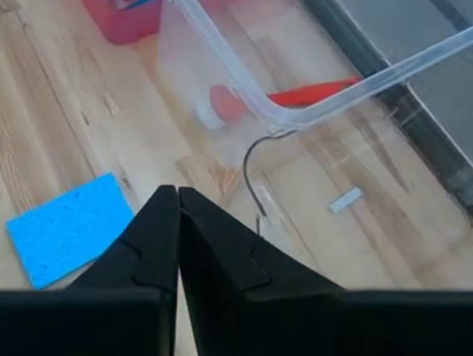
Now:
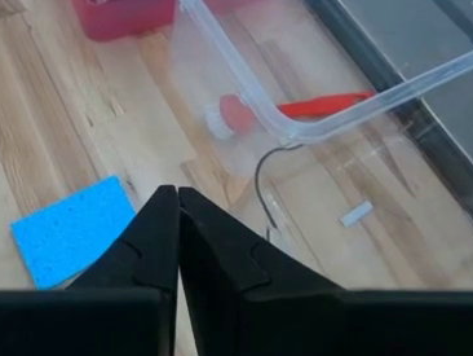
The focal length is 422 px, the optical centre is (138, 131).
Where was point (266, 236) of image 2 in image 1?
[257, 226]
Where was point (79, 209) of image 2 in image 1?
[74, 204]
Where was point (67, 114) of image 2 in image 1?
[62, 111]
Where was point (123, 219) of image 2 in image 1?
[119, 217]
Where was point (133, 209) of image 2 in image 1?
[129, 206]
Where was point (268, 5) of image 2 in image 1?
[261, 2]
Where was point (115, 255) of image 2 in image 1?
on the gripper
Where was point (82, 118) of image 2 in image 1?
[76, 114]
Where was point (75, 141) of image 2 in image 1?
[70, 138]
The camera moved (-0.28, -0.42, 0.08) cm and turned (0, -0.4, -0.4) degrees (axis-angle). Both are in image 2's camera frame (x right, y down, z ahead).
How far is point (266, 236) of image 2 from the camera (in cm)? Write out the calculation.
Match in image 1: (257, 226)
Lens distortion: small
With the camera's turn undone = (257, 226) rotated by (0, 0.4, 0.4) degrees = (260, 227)
Parallax in y = 227 - 236 = -9 px, too small to triangulate
Estimated depth: about 39.3 cm
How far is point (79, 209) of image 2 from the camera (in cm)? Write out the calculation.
Match in image 1: (74, 204)
Lens distortion: small
With the camera's turn undone = (74, 204) rotated by (0, 0.4, 0.4) degrees = (77, 203)
Parallax in y = 203 - 209 = -6 px, too small to triangulate
Estimated depth: about 37.4 cm
